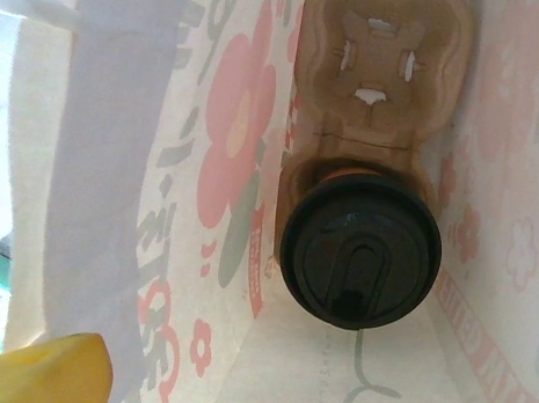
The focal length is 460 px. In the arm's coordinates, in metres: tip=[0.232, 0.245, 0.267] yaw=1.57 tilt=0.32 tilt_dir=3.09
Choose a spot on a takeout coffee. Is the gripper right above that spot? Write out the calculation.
Takeout coffee: at (362, 250)
Going straight down, the gripper lands at: (327, 213)
Gap right in the picture ≈ 0.018 m
Gap up in the picture ≈ -0.020 m
Picture right, in the arm's axes = (cos(yaw), sin(yaw)) = (cos(1.57), sin(1.57)) = (0.001, 1.000)
Picture up, in the arm's axes = (-sin(yaw), cos(yaw)) = (-1.000, 0.001)
Move = gap right · picture right + gap up · picture up = 0.018 · (0.001, 1.000) + (-0.020) · (-1.000, 0.001) = (0.020, 0.018) m
Goal = tip + move = (0.232, 0.245) + (0.020, 0.018) = (0.252, 0.263) m
Length of the move = √(0.020² + 0.018²) = 0.027 m
Lined up (within 0.02 m)? 0.027 ≥ 0.02, so no
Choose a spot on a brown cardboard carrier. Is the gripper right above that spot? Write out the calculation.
Brown cardboard carrier: at (385, 56)
Going straight down, the gripper lands at: (327, 213)
Gap right in the picture ≈ 0.043 m
Gap up in the picture ≈ 0.093 m
Picture right, in the arm's axes = (cos(yaw), sin(yaw)) = (cos(1.57), sin(1.57)) = (0.001, 1.000)
Picture up, in the arm's axes = (-sin(yaw), cos(yaw)) = (-1.000, 0.001)
Move = gap right · picture right + gap up · picture up = 0.043 · (0.001, 1.000) + 0.093 · (-1.000, 0.001) = (-0.093, 0.043) m
Goal = tip + move = (0.232, 0.245) + (-0.093, 0.043) = (0.139, 0.288) m
Length of the move = √((-0.093)² + 0.043²) = 0.102 m
Lined up (within 0.02 m)? 0.102 ≥ 0.02, so no
